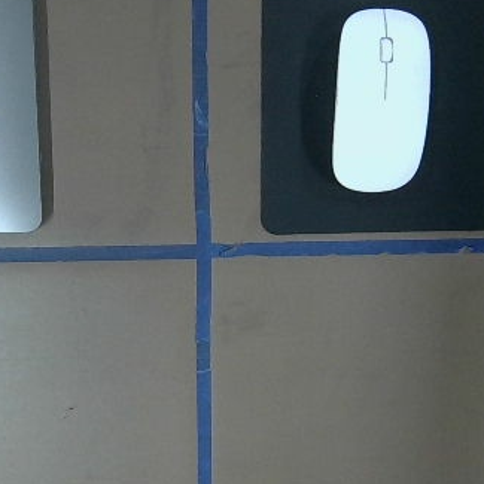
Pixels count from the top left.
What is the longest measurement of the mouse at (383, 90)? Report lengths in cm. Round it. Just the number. 11
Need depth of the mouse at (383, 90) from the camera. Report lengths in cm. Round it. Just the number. 43
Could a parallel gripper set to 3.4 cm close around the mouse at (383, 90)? No.
